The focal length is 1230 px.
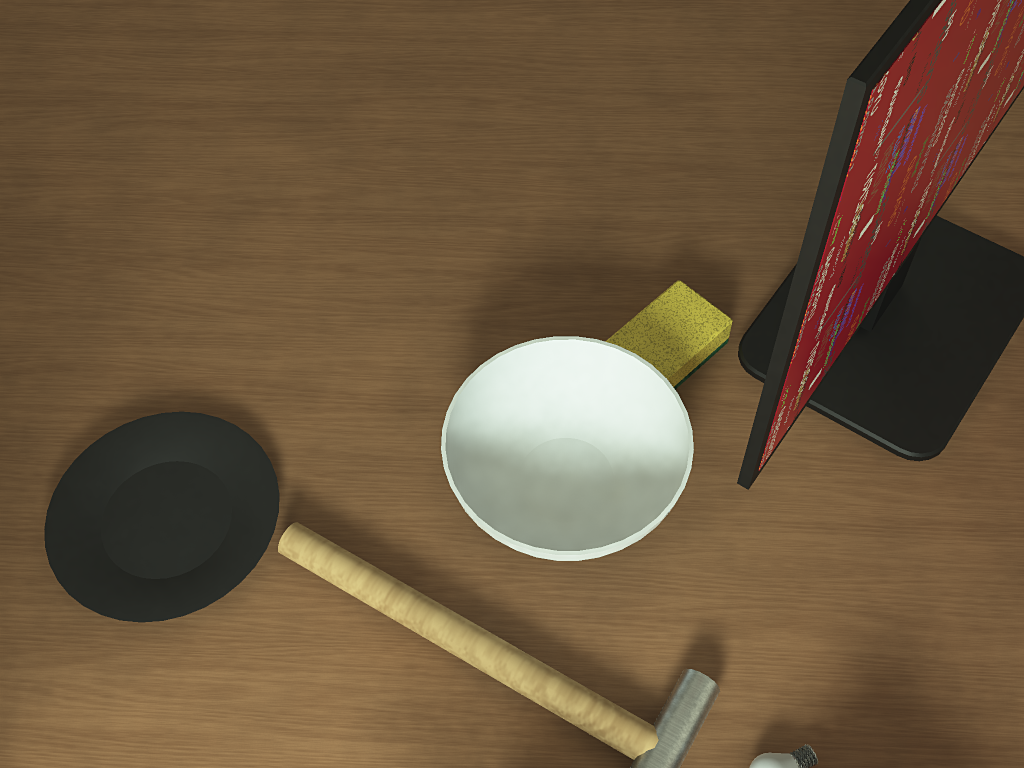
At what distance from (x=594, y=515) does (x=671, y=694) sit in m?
0.144

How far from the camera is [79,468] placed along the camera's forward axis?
899 millimetres

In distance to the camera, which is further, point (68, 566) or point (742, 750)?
point (68, 566)

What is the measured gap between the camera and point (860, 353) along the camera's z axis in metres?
0.941

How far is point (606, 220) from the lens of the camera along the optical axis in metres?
1.030

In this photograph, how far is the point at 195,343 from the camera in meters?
0.974

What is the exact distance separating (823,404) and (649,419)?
13.5 centimetres

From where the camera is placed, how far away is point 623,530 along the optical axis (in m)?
0.857

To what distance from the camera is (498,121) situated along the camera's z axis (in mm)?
1095

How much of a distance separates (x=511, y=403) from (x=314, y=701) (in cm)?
25.3

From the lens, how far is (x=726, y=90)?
110.8cm

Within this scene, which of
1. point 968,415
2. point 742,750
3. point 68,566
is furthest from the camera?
point 968,415

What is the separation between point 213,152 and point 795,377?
0.618m

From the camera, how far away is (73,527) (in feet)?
2.877

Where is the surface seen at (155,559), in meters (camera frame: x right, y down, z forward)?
(-0.252, 0.124, 0.869)

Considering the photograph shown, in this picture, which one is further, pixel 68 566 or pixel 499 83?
pixel 499 83

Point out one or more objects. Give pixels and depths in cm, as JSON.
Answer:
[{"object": "plate", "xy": [161, 517], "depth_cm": 88.7}, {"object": "monitor", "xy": [873, 227], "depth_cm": 64.4}]

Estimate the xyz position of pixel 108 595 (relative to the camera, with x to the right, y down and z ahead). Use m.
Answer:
(-0.277, 0.145, 0.847)
